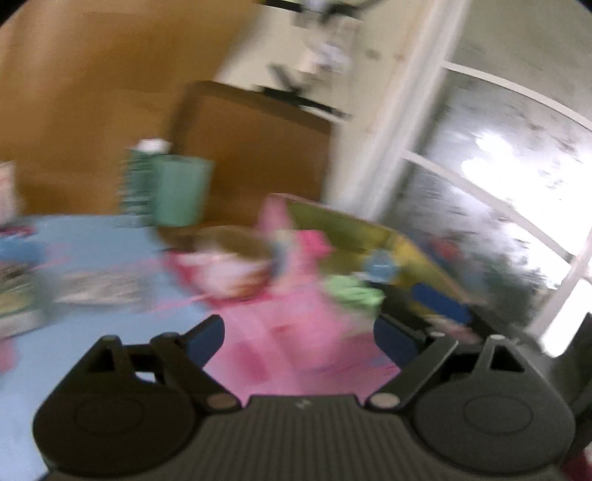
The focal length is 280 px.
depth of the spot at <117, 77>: 27 centimetres
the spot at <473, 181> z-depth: 49 centimetres
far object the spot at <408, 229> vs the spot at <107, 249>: The spot at <408, 229>
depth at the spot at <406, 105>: 57 centimetres
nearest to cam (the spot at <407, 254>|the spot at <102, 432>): The spot at <102, 432>
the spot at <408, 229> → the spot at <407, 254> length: 11 centimetres
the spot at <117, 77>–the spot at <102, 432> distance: 44 centimetres
